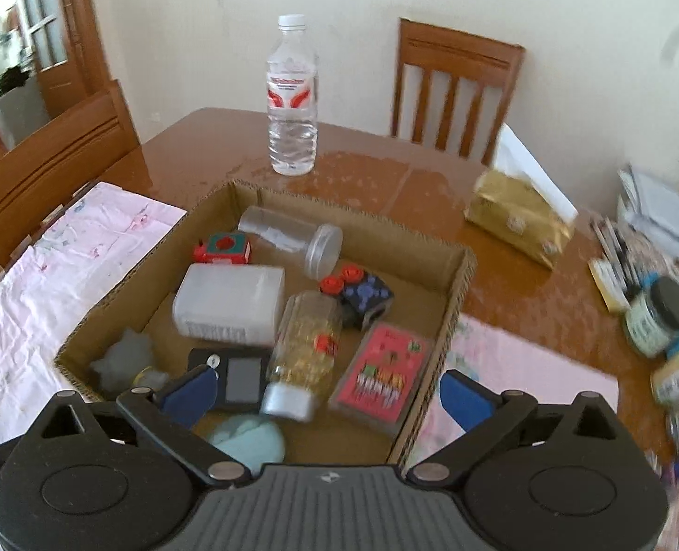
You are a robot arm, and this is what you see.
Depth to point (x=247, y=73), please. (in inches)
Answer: 47.9
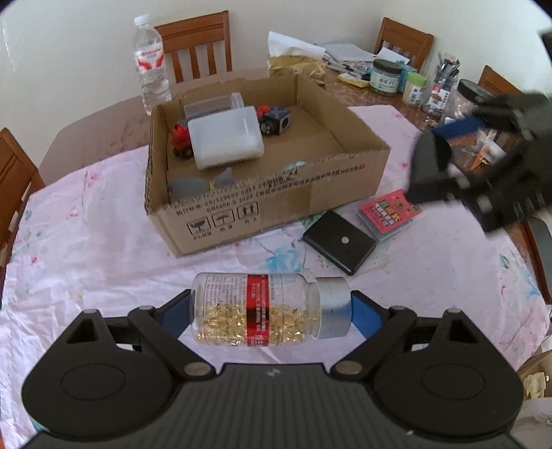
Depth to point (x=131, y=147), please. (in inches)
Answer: 15.3
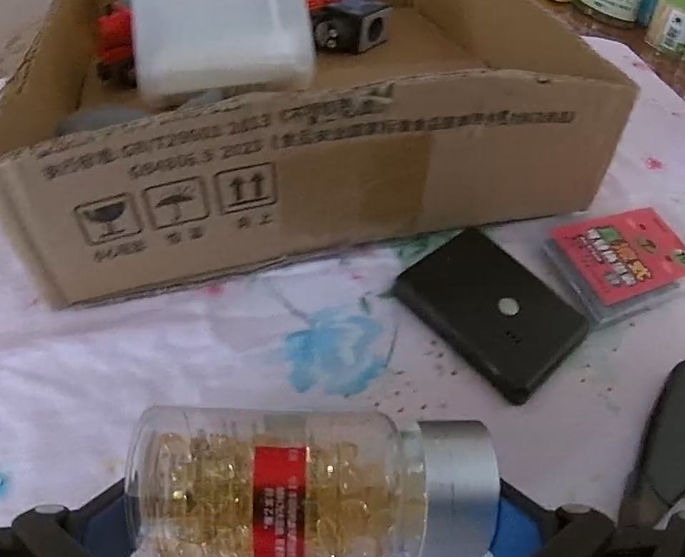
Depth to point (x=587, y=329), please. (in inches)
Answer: 7.6
